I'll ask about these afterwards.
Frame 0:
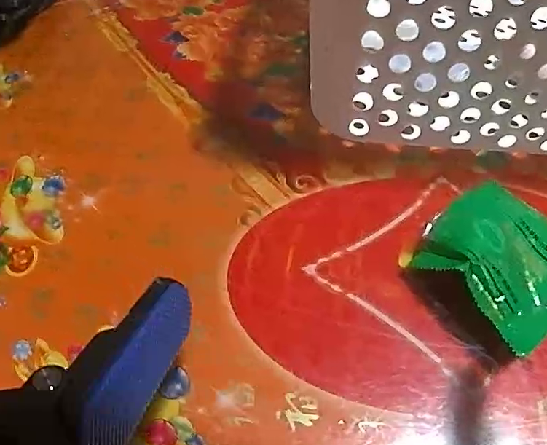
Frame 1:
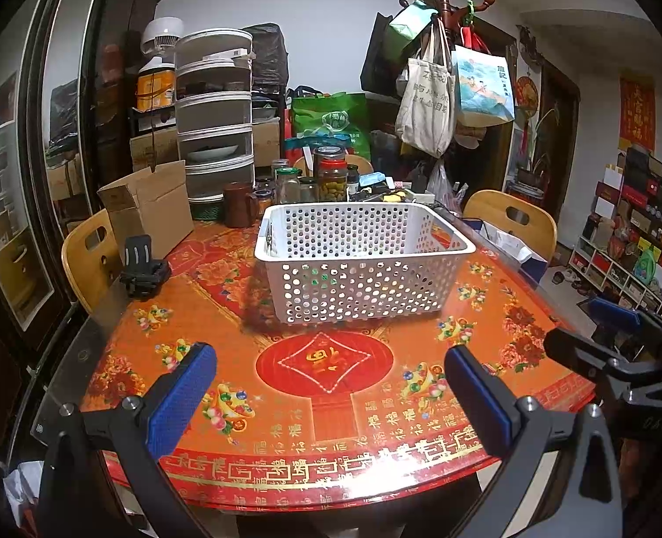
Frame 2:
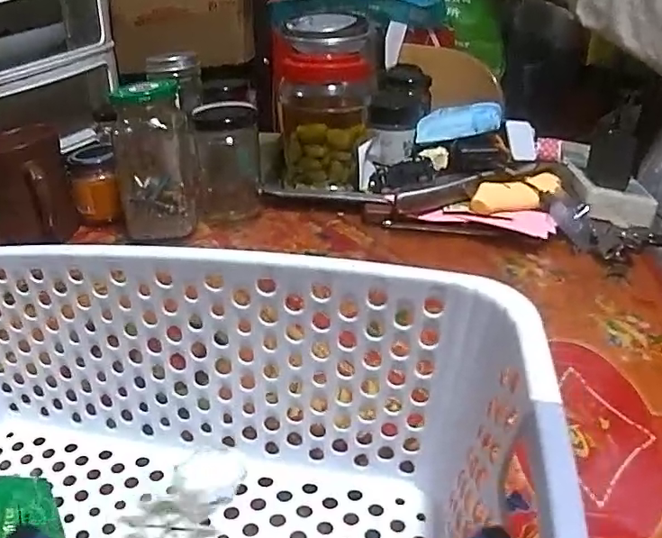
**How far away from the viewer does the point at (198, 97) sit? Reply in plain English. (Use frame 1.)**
It's about 21.7 inches away.

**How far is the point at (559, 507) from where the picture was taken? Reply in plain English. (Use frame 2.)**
Close to 4.8 inches.

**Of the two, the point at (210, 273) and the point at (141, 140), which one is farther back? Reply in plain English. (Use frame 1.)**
That's the point at (141, 140).

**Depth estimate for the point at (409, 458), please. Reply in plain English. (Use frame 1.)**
About 8.8 inches.

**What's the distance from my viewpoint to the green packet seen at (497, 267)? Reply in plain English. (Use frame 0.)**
About 5.8 inches from the camera.

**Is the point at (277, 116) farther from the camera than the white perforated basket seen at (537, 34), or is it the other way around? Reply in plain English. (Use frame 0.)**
The point at (277, 116) sits farther back.

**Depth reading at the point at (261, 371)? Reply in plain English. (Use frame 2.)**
About 9.9 inches from the camera.

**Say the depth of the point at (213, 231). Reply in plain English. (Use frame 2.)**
Its depth is about 20.4 inches.

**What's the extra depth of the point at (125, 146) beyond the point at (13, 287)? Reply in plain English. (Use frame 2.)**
The point at (125, 146) is farther by 8.2 inches.

